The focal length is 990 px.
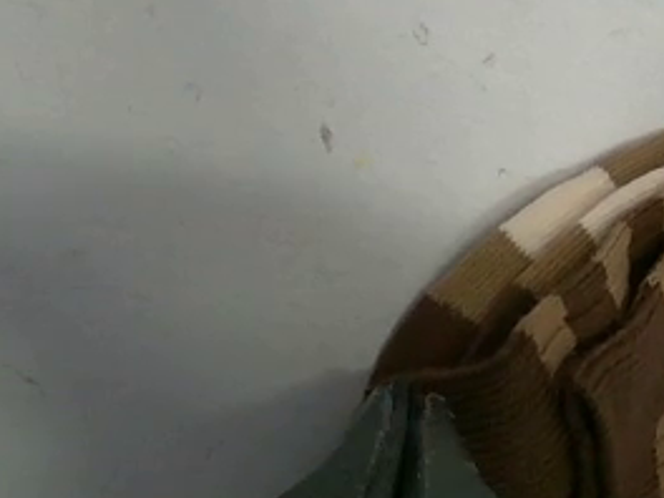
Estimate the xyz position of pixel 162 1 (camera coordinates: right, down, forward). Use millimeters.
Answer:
(-23, -34, 141)

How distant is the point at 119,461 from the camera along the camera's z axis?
0.483ft

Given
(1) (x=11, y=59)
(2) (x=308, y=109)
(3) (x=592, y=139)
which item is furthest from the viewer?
(3) (x=592, y=139)

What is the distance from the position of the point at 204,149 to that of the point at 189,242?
0.045 ft

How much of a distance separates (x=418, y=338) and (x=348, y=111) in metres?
0.039

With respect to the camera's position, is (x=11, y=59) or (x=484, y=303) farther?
(x=484, y=303)

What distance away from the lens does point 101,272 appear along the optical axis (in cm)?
14.2

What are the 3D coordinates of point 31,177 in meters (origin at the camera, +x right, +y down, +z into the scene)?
(-0.039, -0.009, 0.136)

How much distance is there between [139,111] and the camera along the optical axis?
142 millimetres

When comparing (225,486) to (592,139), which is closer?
(225,486)

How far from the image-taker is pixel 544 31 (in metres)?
0.172

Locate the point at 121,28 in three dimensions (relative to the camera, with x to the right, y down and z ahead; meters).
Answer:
(-0.028, -0.030, 0.139)

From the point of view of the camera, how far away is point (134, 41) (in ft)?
0.460

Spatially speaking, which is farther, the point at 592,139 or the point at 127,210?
the point at 592,139

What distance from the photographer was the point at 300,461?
0.531 ft

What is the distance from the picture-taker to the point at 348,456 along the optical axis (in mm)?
113

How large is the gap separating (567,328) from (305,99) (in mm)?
55

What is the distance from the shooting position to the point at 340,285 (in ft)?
0.527

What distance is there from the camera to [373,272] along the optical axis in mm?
163

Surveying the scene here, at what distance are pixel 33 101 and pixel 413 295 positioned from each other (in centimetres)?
6.8

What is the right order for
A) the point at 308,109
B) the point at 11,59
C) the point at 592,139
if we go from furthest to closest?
the point at 592,139
the point at 308,109
the point at 11,59
